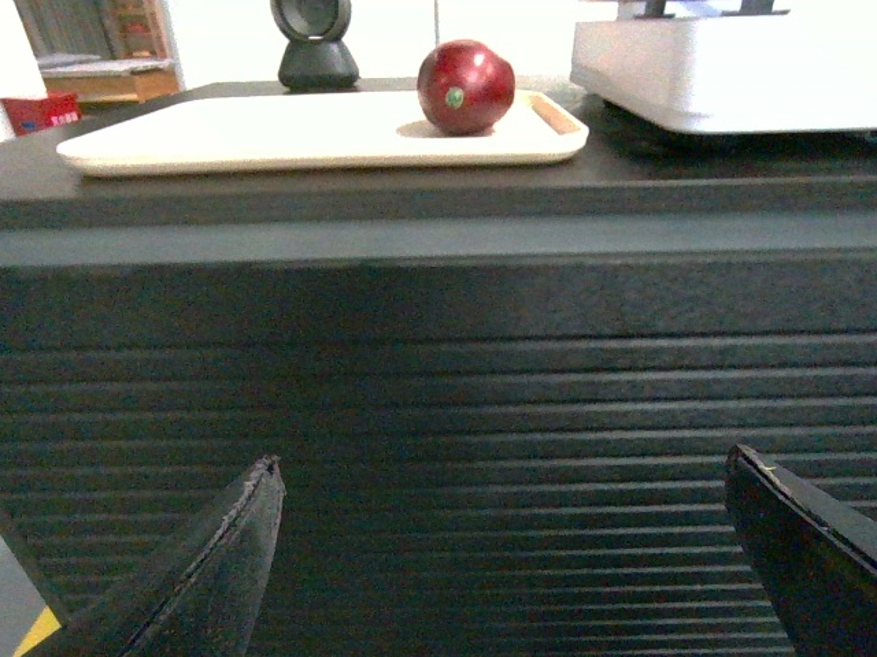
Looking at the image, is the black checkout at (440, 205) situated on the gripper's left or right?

Looks like left.

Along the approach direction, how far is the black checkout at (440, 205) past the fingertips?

Looks like 0.20 meters.

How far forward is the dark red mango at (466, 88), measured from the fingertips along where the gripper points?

Roughly 0.29 meters.

